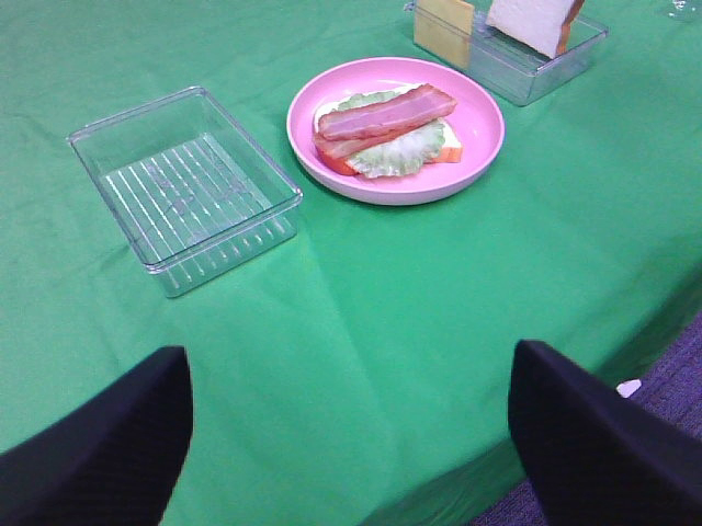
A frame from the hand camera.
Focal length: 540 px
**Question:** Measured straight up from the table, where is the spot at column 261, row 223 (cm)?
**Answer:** 3.7 centimeters

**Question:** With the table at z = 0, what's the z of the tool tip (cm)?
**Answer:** 24.5 centimeters

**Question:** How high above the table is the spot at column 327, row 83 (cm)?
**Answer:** 2.5 centimeters

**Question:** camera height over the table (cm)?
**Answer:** 35.7 centimeters

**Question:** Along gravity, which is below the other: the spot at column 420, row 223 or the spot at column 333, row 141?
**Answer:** The spot at column 420, row 223

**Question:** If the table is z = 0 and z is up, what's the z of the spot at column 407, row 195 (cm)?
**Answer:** 2.2 centimeters

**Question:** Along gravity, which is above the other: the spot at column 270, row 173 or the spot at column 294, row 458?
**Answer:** The spot at column 270, row 173

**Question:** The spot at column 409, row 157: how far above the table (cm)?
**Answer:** 2.2 centimeters

